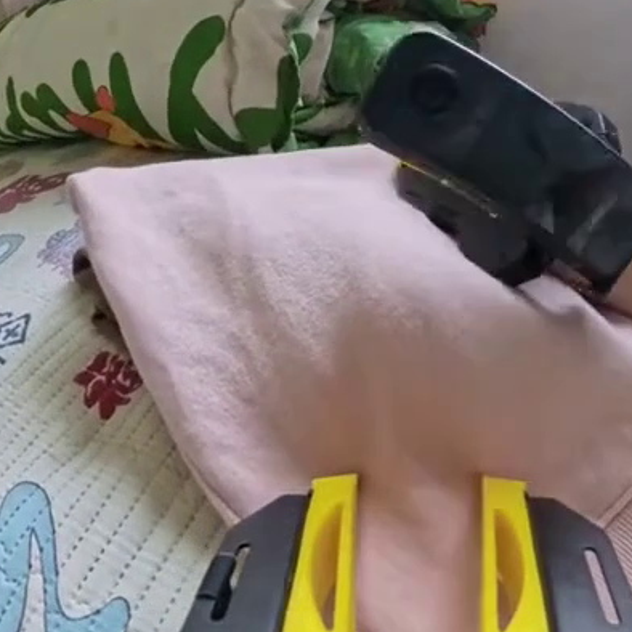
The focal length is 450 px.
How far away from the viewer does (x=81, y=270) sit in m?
0.354

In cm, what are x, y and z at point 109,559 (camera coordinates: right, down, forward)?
(-10.2, 10.2, 18.1)

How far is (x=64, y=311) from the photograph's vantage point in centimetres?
33.2

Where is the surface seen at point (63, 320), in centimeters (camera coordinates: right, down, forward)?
(-18.9, -0.9, 32.4)

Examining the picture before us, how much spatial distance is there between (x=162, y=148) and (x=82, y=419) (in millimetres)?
502

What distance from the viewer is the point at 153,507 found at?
8.05 inches

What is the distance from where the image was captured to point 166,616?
0.524 feet

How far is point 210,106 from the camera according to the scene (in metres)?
0.517

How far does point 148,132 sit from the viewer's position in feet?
1.965

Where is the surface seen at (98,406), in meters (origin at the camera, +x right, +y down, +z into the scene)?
(-0.132, 0.045, 0.259)

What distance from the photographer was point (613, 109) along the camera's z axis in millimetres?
756

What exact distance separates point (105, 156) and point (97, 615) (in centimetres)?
66.3

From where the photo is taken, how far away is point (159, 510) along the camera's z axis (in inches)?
8.01

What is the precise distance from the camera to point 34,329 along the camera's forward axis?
31.6cm

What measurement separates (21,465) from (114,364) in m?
0.088
